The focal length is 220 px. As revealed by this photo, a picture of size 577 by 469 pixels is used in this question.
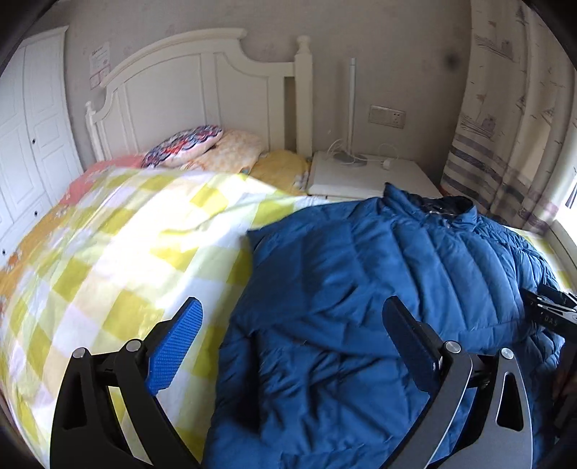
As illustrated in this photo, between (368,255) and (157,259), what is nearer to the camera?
(368,255)

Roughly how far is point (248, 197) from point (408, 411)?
38.0 cm

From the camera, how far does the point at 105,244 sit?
22.1 centimetres

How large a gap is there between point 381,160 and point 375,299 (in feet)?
3.037

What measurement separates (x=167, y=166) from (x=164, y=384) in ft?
2.710

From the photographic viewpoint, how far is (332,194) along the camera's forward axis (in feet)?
2.373

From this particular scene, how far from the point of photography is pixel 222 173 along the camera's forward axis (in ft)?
1.307

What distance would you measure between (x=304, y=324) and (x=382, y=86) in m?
1.030

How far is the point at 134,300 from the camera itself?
196 millimetres

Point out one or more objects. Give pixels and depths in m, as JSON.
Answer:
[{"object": "white wooden headboard", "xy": [188, 94], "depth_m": 0.851}, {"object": "yellow-and-white checked bedspread", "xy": [119, 260], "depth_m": 0.215}]

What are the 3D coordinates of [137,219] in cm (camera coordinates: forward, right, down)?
(26.5, -21.7, -2.7)

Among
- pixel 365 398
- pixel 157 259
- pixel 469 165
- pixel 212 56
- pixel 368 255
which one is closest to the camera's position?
pixel 365 398

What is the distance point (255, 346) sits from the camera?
16.5cm

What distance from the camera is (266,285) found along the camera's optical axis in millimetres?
193

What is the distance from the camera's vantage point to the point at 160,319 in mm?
202

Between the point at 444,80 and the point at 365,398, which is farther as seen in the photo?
the point at 444,80

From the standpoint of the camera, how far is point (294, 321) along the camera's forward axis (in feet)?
0.544

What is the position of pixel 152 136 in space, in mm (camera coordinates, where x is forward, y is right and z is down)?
(1011, -793, -591)
